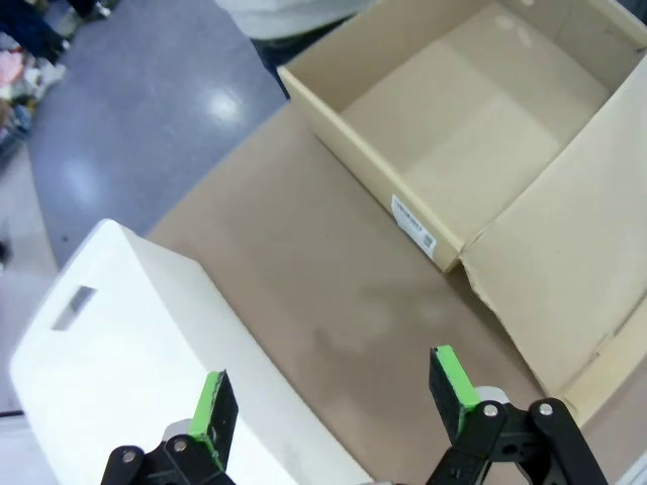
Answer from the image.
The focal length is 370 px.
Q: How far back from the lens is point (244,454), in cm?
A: About 21.9 cm.
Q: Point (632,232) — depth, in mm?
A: It's roughly 248 mm from the lens.
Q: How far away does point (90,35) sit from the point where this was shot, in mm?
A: Roughly 2098 mm.
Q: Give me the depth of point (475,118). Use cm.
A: Approximately 36.2 cm.
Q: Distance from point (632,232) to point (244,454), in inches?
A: Just about 14.5 in.
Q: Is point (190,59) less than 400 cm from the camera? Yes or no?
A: yes
